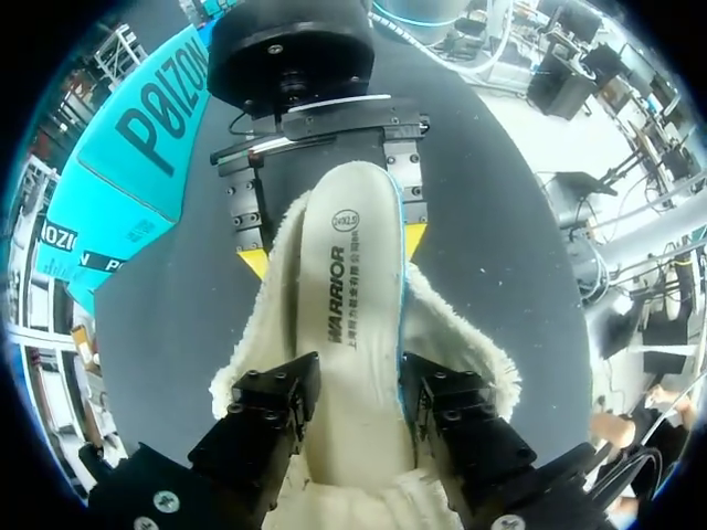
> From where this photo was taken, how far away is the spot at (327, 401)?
4.3 in, roughly.
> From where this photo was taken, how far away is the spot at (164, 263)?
7.4 in, roughly.
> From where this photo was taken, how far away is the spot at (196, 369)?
6.4 in, roughly.
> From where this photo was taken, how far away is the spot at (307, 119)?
4.3 in, roughly.
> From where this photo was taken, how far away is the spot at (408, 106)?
4.2 in, roughly.
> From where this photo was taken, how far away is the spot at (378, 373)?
4.3 in, roughly.
